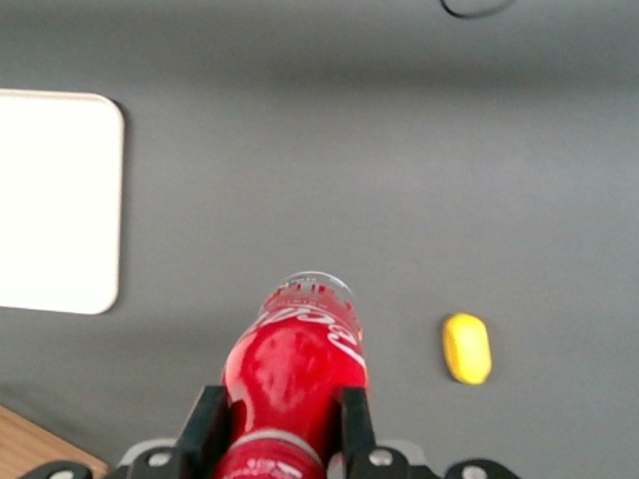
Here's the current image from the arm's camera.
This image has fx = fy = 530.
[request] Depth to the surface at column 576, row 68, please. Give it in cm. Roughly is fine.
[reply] The depth is 61 cm.
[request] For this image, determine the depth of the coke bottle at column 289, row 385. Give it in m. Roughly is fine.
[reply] It's roughly 0.14 m from the lens.
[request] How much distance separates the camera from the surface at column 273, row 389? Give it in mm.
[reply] 136 mm.
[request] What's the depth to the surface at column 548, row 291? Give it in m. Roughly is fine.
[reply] It's 0.63 m away.
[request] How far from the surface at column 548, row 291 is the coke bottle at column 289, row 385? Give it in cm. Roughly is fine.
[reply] Around 57 cm, point to point.
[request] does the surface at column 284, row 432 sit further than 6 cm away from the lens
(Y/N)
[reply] Y
